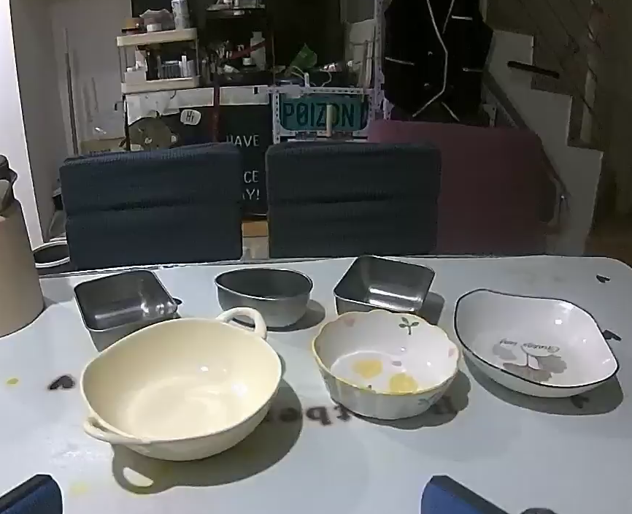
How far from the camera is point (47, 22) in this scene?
214.7 cm

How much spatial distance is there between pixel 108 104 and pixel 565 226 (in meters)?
2.298

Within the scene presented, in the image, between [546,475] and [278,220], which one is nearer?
[546,475]

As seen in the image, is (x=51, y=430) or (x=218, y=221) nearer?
(x=51, y=430)

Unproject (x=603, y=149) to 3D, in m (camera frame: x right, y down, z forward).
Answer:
(1.579, -0.641, 2.661)

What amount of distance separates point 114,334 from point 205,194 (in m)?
0.606

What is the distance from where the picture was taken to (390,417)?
1.614ft

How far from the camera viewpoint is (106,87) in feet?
7.904

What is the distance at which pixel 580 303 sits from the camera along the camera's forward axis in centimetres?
74.0

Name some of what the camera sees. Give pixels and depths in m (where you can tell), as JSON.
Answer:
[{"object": "square stainless steel dish", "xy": [120, 295], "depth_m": 0.665}, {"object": "round dark metal bowl", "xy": [263, 288]}]

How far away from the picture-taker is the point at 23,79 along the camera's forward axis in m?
1.954

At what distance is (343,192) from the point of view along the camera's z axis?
1159 mm

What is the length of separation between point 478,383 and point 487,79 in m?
1.946

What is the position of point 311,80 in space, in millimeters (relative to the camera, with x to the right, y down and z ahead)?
(-4, -743, 2213)

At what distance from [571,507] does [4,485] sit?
49.5cm

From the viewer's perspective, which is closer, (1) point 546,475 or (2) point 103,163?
(1) point 546,475

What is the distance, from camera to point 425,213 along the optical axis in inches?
47.87

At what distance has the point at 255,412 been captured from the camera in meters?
0.415
